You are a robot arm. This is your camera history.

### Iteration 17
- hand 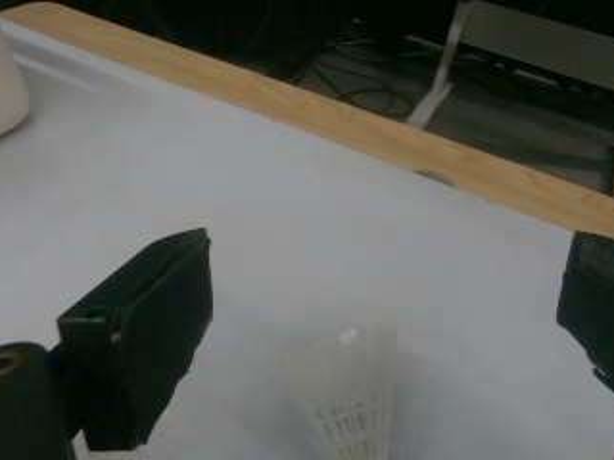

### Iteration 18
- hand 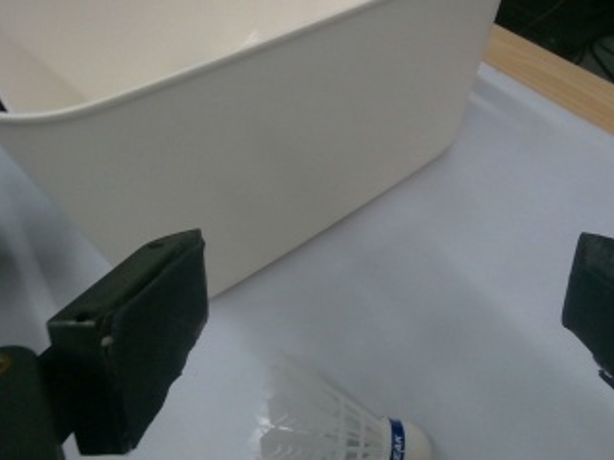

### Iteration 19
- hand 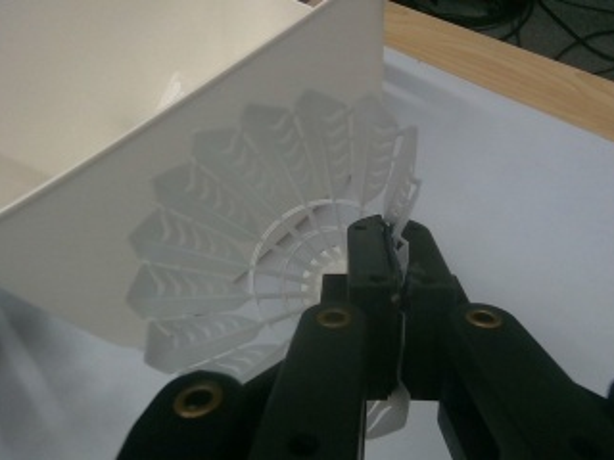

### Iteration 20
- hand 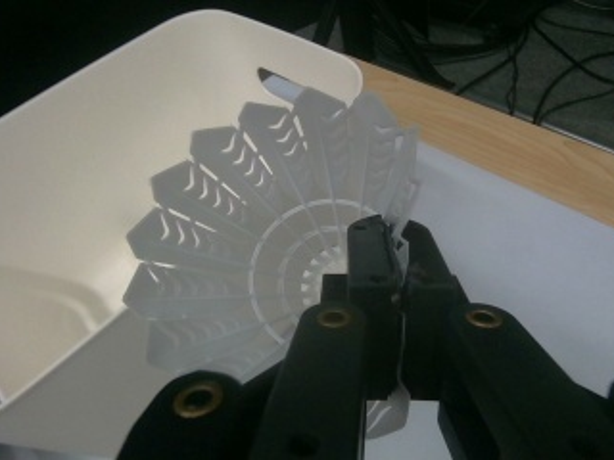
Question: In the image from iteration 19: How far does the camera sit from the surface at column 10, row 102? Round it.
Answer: 29 cm

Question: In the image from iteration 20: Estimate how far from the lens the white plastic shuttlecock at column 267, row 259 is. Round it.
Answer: 16 cm

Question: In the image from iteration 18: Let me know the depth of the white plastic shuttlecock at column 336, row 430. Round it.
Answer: 17 cm

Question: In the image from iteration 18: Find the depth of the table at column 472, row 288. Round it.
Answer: 24 cm

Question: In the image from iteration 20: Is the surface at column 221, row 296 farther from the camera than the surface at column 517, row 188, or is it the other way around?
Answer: the surface at column 517, row 188

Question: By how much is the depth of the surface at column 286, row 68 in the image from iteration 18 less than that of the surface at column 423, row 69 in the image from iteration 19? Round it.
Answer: 22 cm

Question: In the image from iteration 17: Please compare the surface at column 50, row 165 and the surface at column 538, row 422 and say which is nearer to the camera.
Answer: the surface at column 538, row 422

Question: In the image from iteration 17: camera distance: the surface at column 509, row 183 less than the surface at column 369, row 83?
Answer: yes

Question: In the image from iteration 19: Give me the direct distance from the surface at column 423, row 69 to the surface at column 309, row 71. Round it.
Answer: 21 cm

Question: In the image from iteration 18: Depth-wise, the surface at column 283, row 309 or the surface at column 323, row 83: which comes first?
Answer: the surface at column 323, row 83

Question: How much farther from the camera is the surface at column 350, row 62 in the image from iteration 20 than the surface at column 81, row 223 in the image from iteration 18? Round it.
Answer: 7 cm

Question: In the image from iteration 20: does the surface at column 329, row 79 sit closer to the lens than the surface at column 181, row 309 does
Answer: no

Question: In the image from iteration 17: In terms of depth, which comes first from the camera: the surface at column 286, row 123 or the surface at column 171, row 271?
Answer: the surface at column 171, row 271

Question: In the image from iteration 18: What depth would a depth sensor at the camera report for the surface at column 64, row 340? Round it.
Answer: 6 cm

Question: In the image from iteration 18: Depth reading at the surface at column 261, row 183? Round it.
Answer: 19 cm

